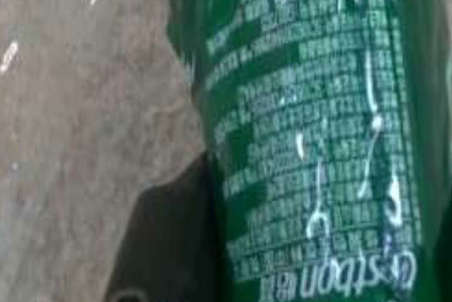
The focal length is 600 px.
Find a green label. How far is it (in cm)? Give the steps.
Pixel: (308, 32)
Edge pixels: (196, 104), (447, 86)
Span in the image = sqrt((447 - 196)**2 + (104 - 86)**2) = 252 px
Real span ~ 4.8 cm
Distance from the camera = focal length * real span / span in the image = 600 * 4.8 / 252 = 11.4 cm
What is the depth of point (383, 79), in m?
0.105
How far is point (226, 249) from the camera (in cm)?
11.1
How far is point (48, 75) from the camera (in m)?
0.153
